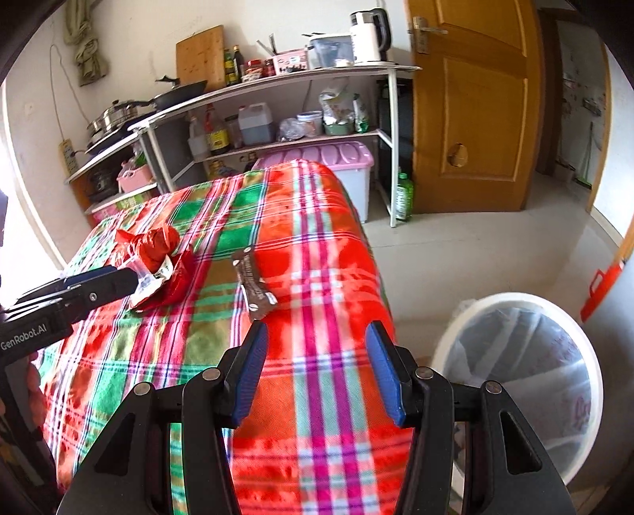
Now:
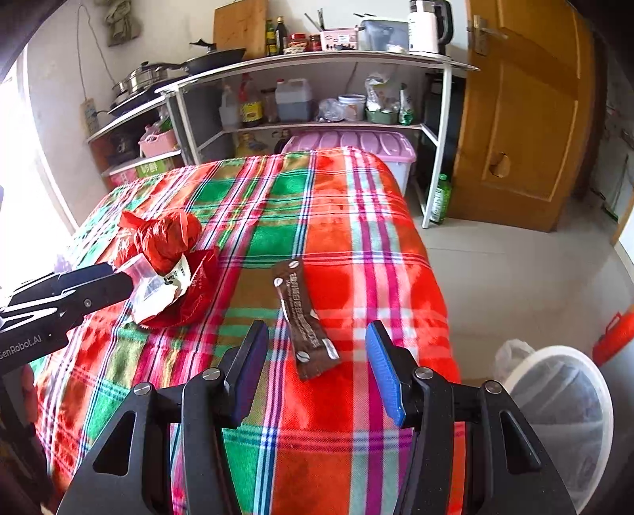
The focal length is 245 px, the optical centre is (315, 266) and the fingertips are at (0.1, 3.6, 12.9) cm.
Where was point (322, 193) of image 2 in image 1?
[273, 199]
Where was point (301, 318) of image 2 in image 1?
[252, 282]
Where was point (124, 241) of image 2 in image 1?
[119, 253]
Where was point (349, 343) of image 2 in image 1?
[288, 296]
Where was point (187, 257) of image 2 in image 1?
[170, 257]
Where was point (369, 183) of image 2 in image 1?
[312, 185]
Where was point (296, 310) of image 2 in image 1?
[248, 278]
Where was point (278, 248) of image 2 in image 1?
[238, 243]
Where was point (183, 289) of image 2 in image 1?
[168, 277]
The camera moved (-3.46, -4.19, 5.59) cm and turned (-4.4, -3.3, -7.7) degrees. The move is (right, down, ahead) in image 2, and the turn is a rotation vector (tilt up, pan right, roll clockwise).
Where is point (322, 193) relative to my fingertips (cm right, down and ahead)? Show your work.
Same point in image 1: (273, 199)
Lens distortion: too large to triangulate
Depth by eye ≈ 27.6 cm
Right of the camera ≈ 0.8 cm
Down from the camera ≈ -8.5 cm
From the fingertips = (right, down, depth) − fingertips = (0.8, -8.5, 27.6) − (0.1, 3.6, 12.9) = (0.7, -12.1, 14.7) cm
Between the fingers? no
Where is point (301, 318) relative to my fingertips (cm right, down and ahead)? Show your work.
Same point in image 1: (252, 282)
Lens distortion: small
With the camera's turn undone = (252, 282) rotated by (4.4, 3.3, 7.7) degrees = (267, 256)
Disparity in y = 256 − 318 = -62 px
Pixels from centre = 256 − 266 = -10 px
Depth = (focal length × move down − pixels from centre × move ahead) / disparity = (245 × (-4.19) − (-10) × 5.59) / (-62) = (-1026.55 − (-55.9)) / (-62) = -970.65 / (-62) = 15.7 cm
Right of the camera = (x − centre x) × depth / focal length = (301 − 315) × 15.7 / 245 = -0.9 cm
Down from the camera = (y − centre y) × depth / focal length = (318 − 266) × 15.7 / 245 = 3.3 cm
From the fingertips = (right, down, depth) − fingertips = (-0.9, 3.3, 15.7) − (0.1, 3.6, 12.9) = (-1.0, -0.3, 2.8) cm
Between the fingers? no
